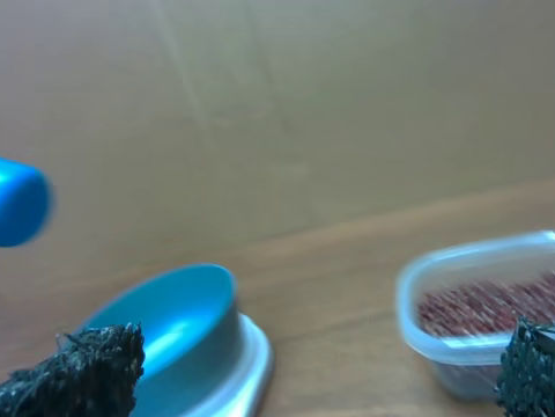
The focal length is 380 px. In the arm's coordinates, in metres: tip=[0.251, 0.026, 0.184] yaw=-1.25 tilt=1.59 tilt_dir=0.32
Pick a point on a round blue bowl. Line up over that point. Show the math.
Round blue bowl: at (180, 306)
Where the gripper would land: below the picture
Gap right in the picture ≈ -0.215 m
Gap up in the picture ≈ 0.262 m
Picture right, in the arm's axes = (cos(yaw), sin(yaw)) = (cos(-1.25), sin(-1.25)) = (0.315, -0.949)
Picture up, in the arm's axes = (-sin(yaw), cos(yaw)) = (0.949, 0.315)
Move = gap right × picture right + gap up × picture up = -0.215 × (0.315, -0.949) + 0.262 × (0.949, 0.315) = (0.181, 0.287) m
New position = tip + move = (0.251, 0.026) + (0.181, 0.287) = (0.432, 0.313) m
Length of the move = √(0.181² + 0.287²) = 0.339 m
Lined up already (within 0.02 m)? 0.339 ≥ 0.02, so no
